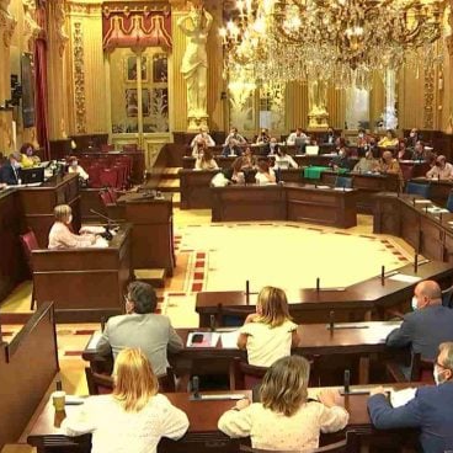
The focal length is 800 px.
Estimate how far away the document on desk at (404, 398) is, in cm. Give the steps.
Opposite edges: (389, 399), (415, 395)
Real size: about 13.2 cm
Apparent size = sqrt((415 - 389)^2 + (399 - 395)^2) = 26 px
Distance from the camera = focal length * real size / apparent size = 800 * 13.2 / 26 = 406.2 cm
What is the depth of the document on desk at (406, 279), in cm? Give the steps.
Opposite edges: (389, 275), (420, 281)
Real size: about 28.5 cm
Apparent size = sqrt((420 - 389)^2 + (281 - 275)^2) = 32 px
Distance from the camera = focal length * real size / apparent size = 800 * 28.5 / 32 = 712.5 cm
